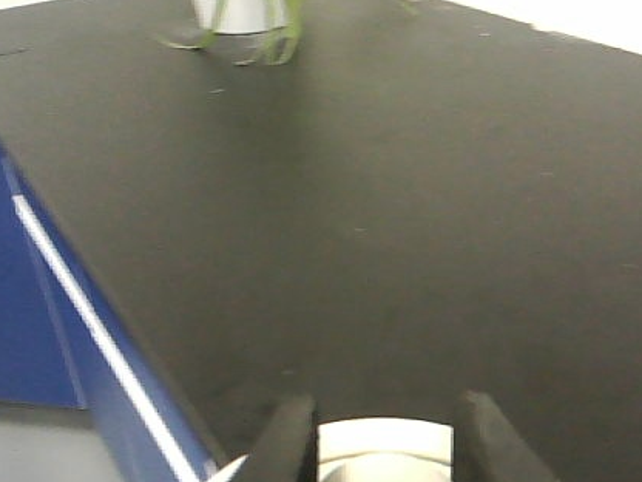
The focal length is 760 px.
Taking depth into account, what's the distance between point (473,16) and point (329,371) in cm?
87.6cm
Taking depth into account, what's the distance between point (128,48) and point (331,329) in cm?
78.4cm
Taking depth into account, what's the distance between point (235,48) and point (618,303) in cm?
76.3cm
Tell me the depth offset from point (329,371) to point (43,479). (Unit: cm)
99.5cm
